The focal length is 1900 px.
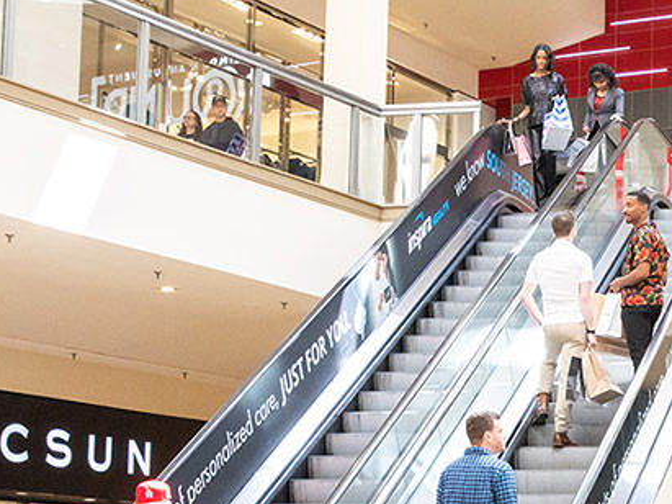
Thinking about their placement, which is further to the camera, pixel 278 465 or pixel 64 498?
pixel 64 498

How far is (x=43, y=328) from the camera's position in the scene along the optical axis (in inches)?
686

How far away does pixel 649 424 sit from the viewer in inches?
439

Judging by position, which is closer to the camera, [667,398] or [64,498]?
[667,398]

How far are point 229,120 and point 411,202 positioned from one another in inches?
80.9

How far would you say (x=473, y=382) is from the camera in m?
12.0

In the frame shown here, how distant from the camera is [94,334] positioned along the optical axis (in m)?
17.7

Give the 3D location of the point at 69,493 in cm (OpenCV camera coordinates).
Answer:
(-252, 231, 1864)

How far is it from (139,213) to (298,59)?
1042 centimetres

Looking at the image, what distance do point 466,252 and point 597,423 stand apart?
3.20m

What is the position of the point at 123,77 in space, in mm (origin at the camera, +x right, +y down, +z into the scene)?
(-1428, -1181, 13517)

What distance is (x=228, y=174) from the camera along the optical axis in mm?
14278

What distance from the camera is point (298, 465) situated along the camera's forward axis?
1173 centimetres

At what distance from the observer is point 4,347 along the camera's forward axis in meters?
18.3

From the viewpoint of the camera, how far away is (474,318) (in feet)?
42.5

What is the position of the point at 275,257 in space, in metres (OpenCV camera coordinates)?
(-0.45, 0.05, 14.67)

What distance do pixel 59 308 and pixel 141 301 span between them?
2.91ft

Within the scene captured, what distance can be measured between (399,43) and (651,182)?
889cm

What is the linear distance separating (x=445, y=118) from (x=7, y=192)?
5.07m

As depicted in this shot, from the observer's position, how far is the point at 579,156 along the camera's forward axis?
609 inches
